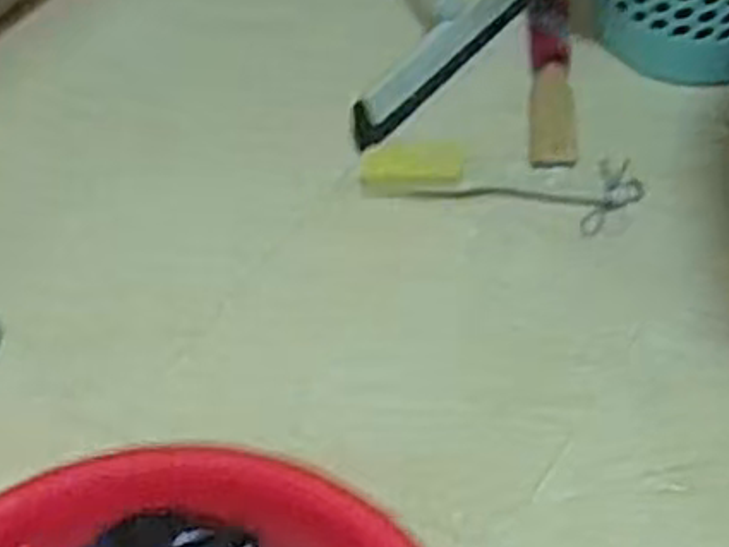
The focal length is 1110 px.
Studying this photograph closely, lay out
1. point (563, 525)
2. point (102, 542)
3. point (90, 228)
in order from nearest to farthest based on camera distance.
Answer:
point (102, 542)
point (563, 525)
point (90, 228)

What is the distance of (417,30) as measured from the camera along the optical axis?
1.05m

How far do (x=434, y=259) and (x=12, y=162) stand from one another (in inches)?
14.71

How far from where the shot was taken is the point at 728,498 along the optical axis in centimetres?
74.2

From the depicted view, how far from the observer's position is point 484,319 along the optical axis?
868 millimetres

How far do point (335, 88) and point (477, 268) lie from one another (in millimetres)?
231

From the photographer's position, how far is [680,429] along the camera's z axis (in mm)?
781

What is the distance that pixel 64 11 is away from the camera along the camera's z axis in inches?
42.60

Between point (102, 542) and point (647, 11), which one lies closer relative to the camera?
point (102, 542)

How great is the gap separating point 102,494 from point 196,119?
430 millimetres

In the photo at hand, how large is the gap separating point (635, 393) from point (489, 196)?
0.22 metres

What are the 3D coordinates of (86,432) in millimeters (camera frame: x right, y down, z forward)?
(-207, 119, 838)

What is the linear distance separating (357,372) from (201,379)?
0.12 metres

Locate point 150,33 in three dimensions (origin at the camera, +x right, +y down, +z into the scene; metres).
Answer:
(-0.199, -0.223, 1.059)

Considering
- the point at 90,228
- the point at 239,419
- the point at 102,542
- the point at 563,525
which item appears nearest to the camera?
the point at 102,542

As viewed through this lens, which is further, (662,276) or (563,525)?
(662,276)

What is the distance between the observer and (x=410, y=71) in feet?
3.32

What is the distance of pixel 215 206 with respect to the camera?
0.94 metres

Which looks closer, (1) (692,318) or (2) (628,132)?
(1) (692,318)

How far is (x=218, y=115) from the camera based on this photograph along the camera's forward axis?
1.00 meters

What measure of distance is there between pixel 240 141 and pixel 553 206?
278 millimetres

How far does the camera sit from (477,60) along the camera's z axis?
102.5 cm

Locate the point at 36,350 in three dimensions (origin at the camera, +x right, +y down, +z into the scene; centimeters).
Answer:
(-25.5, 6.1, 88.3)
